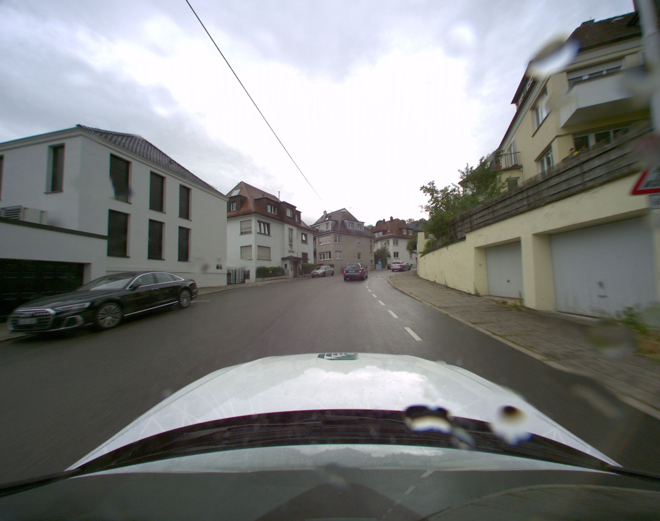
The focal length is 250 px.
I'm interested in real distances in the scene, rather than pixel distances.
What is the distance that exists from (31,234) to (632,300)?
1688 cm

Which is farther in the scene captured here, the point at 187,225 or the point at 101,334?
the point at 187,225

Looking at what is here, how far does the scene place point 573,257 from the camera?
632 cm

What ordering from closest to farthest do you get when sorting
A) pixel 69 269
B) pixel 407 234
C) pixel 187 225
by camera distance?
pixel 69 269
pixel 187 225
pixel 407 234

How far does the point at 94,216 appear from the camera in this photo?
11.7 metres

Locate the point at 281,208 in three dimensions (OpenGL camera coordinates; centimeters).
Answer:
(-725, 674, -3374)

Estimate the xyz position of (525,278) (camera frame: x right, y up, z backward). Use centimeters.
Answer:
(564, -57, -729)

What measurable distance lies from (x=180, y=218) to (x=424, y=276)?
55.9 ft

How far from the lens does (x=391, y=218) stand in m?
65.2

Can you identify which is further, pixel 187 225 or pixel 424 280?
pixel 187 225

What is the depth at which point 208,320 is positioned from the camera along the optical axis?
6.80m

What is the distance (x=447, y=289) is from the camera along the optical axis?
11710mm

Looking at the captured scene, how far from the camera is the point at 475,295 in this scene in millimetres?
9952

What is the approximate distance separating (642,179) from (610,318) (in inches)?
92.7

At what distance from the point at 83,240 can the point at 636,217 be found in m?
17.1

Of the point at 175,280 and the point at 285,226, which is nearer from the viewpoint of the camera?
the point at 175,280

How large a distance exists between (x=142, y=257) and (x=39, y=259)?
17.3ft

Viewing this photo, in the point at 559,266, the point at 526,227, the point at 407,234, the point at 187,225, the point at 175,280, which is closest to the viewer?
the point at 559,266

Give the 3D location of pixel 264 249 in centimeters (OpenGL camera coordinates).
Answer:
(-853, 113, -2984)

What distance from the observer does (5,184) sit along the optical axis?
482 inches

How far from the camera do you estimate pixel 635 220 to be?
4.94m

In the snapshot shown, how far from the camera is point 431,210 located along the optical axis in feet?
45.7

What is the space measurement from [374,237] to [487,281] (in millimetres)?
44332
